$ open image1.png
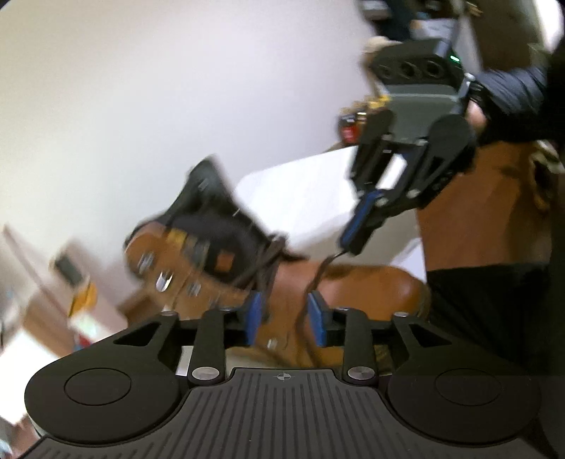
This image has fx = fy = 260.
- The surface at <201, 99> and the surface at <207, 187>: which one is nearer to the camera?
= surface at <207, 187>
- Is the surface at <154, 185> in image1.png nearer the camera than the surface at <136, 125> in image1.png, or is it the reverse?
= surface at <136, 125> in image1.png
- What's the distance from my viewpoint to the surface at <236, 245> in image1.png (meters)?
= 0.25
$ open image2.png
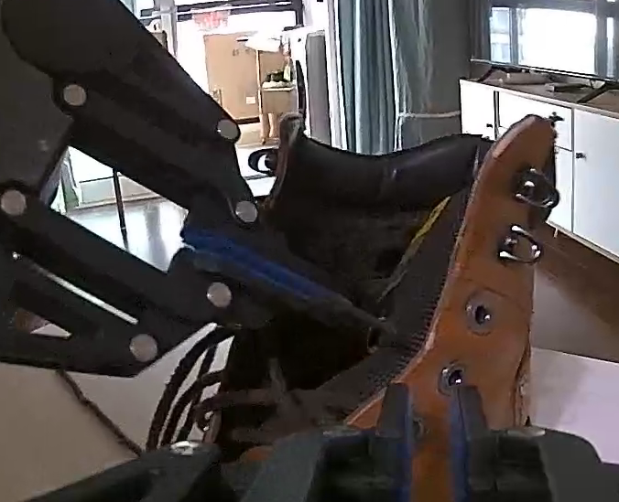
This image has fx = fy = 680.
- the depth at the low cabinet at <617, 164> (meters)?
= 1.97
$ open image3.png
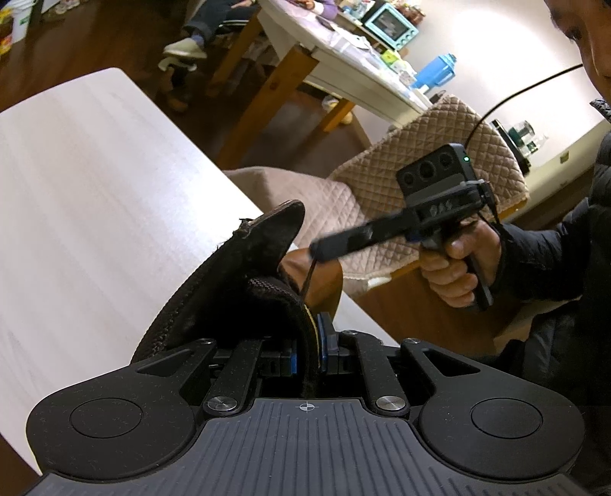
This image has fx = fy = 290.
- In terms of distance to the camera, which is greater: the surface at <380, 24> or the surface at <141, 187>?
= surface at <380, 24>
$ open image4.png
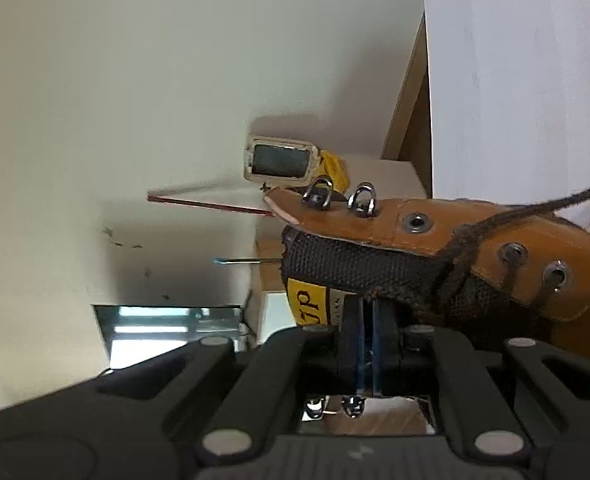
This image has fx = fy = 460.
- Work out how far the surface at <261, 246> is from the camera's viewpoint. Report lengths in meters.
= 2.14
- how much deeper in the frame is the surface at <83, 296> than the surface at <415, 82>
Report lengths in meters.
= 0.53
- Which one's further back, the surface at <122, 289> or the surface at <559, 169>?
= surface at <122, 289>
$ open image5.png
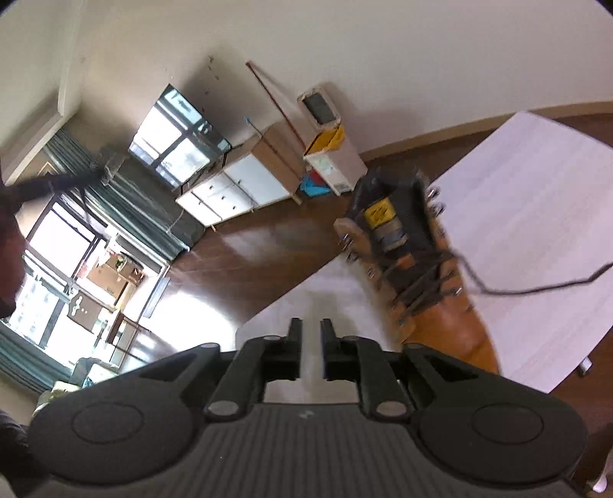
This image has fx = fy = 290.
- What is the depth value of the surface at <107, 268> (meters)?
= 4.28
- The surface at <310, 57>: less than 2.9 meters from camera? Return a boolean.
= true
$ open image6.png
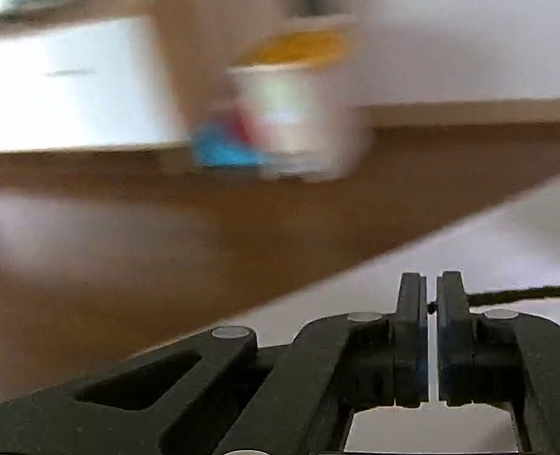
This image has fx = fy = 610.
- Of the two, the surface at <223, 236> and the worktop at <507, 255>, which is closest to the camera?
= worktop at <507, 255>
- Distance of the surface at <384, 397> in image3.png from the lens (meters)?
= 0.06
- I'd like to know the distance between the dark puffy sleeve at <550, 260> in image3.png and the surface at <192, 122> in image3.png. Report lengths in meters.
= 1.55
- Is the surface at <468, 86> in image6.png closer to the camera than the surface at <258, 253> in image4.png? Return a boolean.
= true
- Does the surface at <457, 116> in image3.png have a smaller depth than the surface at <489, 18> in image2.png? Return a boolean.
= true
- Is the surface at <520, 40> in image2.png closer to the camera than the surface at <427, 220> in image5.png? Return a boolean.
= false
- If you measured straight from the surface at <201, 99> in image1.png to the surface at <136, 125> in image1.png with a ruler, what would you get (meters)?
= 0.46
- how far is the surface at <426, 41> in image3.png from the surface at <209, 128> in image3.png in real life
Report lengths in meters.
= 1.98
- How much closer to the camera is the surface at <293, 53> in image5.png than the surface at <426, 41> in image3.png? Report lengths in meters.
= 0.40
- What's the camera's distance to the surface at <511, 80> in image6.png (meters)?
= 1.79
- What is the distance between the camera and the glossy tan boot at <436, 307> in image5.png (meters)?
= 0.26
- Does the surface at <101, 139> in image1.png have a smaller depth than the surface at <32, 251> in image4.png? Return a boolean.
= true
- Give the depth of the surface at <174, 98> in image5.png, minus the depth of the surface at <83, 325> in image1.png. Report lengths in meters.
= 0.59
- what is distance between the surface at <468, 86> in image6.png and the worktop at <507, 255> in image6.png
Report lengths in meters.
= 1.58
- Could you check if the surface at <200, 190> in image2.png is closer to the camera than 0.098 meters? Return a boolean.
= false
